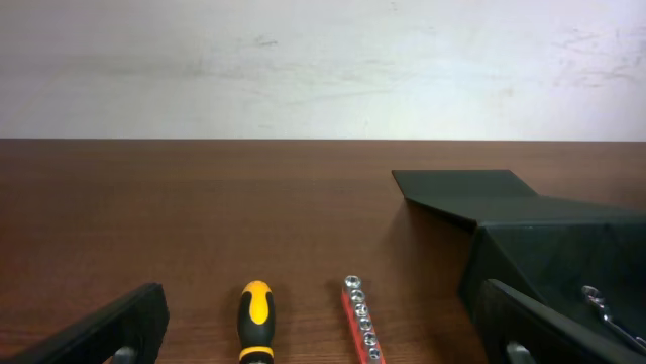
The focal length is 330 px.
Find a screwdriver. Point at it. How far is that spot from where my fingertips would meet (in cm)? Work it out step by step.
Where the fingertips would meet: pixel (320, 299), depth ~ 9.5 cm
Screwdriver: pixel (256, 313), depth ~ 25.2 cm
Forward = object depth - fingertip depth = 25.2 - 9.5 = 15.7 cm
Right of the fingertips ~ -5.1 cm
Down from the fingertips ~ 6.7 cm
Distance = sqrt(forward**2 + right**2 + down**2) = sqrt(15.7**2 + (-5.1)**2 + 6.7**2) = 17.8 cm
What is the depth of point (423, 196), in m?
0.466
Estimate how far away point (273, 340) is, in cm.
26.6
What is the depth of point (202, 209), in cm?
41.6
